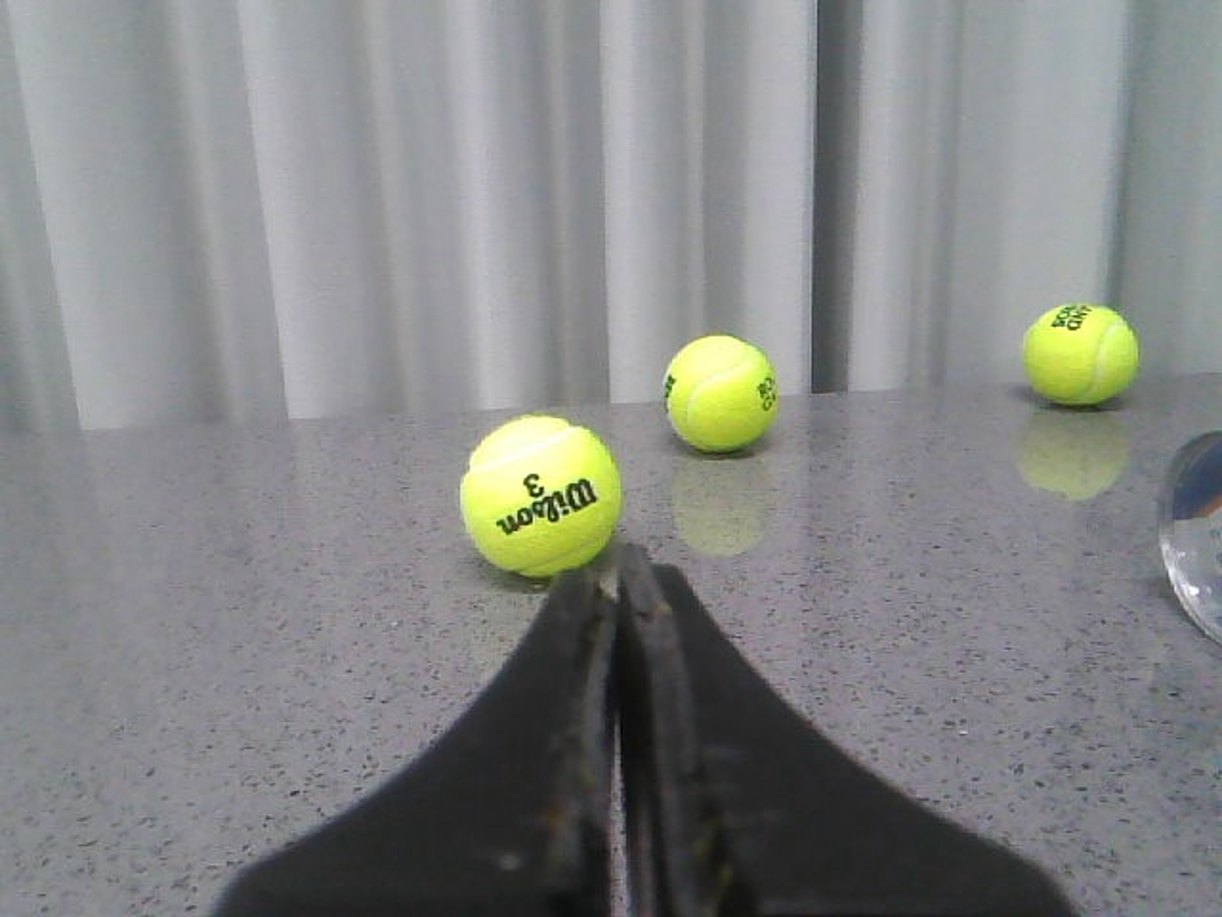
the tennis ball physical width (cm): 6.7
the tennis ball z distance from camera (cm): 37.2
